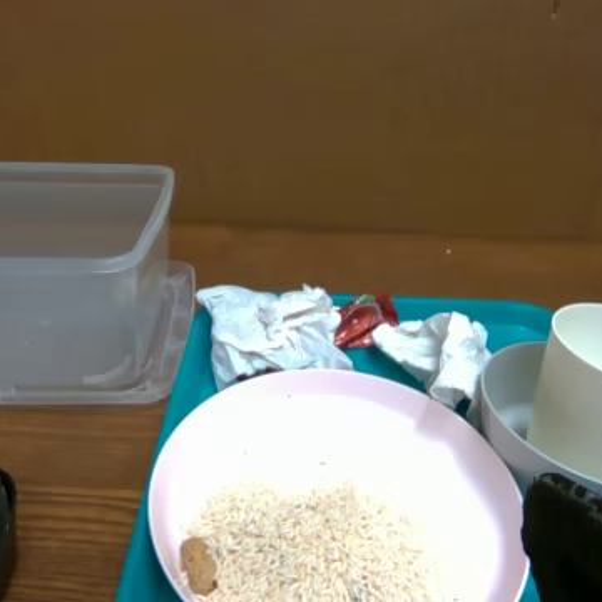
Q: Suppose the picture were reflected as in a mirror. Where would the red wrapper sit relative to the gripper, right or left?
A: Left.
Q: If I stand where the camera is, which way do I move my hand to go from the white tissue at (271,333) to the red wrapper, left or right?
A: Right.
